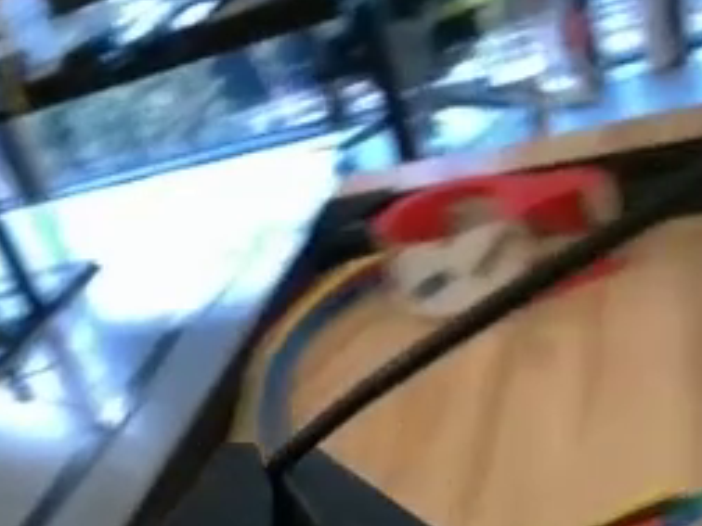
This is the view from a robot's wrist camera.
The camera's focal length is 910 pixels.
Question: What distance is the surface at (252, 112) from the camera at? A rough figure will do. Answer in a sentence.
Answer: The camera is separated from the surface at (252, 112) by 142 inches.

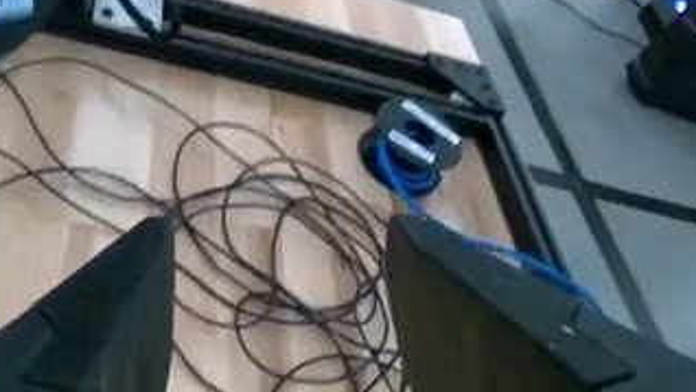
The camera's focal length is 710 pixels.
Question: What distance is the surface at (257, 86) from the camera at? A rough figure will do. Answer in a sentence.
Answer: The camera is separated from the surface at (257, 86) by 21 inches.

